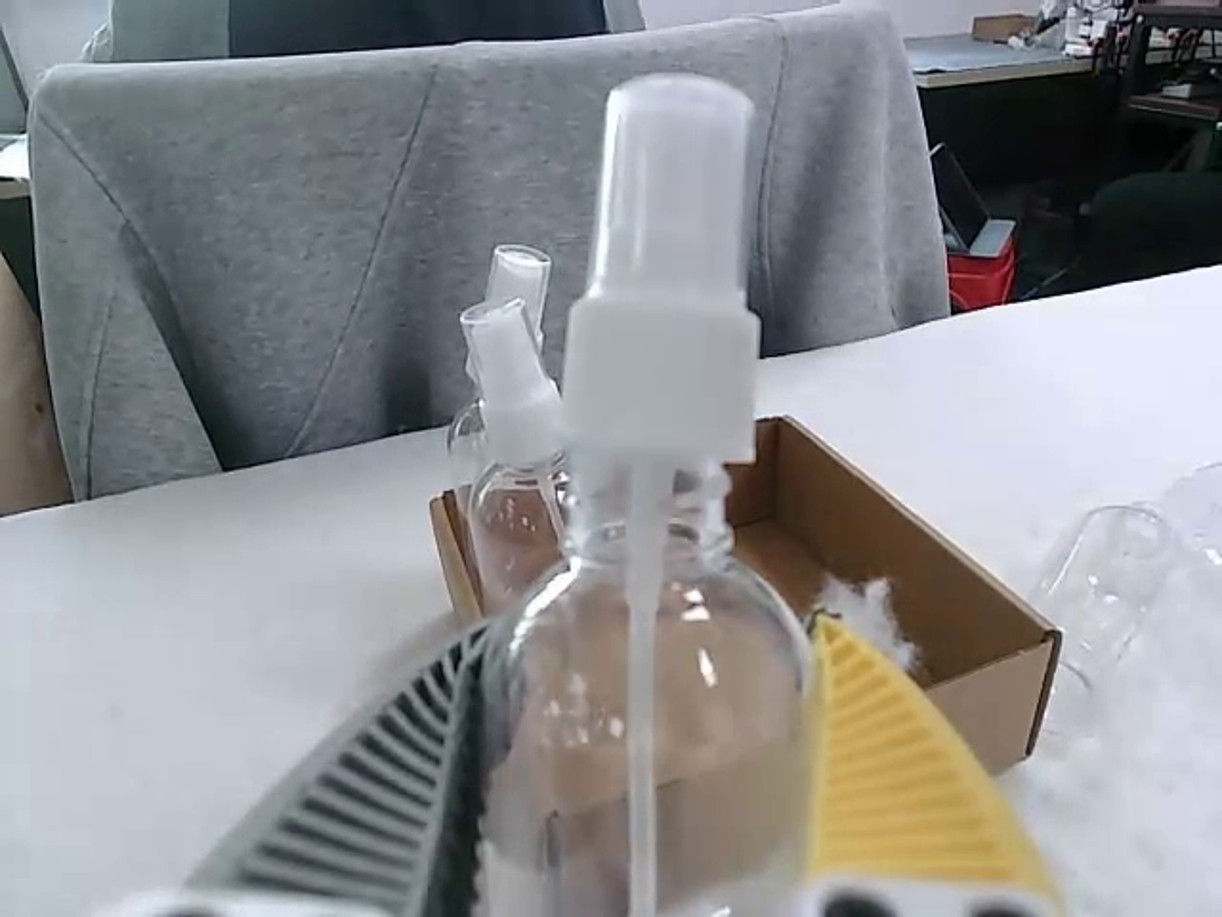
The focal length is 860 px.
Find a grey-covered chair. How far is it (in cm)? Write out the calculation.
Pixel: (384, 251)
Endpoints: (40, 288), (924, 140)
Span in the image = sqrt((924 - 40)^2 + (288 - 140)^2) = 896 px
Actual span ≈ 50.9 cm
Distance = focal length * actual span / span in the image = 860 * 50.9 / 896 = 48.9 cm
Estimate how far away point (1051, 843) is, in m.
0.241
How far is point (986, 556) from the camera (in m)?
0.348
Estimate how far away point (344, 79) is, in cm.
41.6
